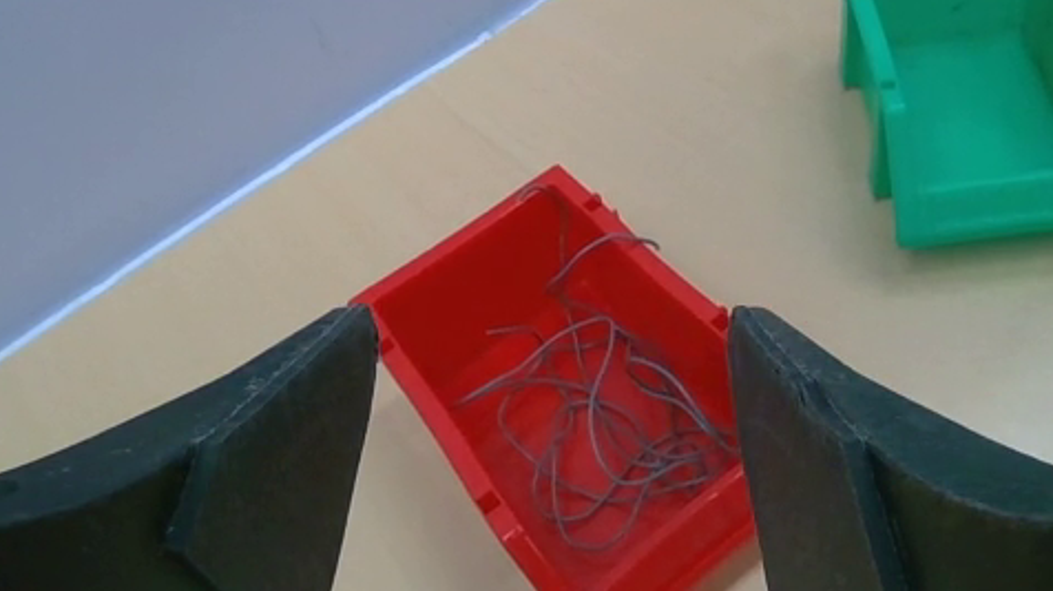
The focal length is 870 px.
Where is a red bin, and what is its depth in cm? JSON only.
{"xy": [434, 326], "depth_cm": 41.1}
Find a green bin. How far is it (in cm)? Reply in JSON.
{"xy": [987, 85], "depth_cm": 49.7}
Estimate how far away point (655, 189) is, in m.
0.501
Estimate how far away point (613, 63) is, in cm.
58.2
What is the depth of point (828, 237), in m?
0.455
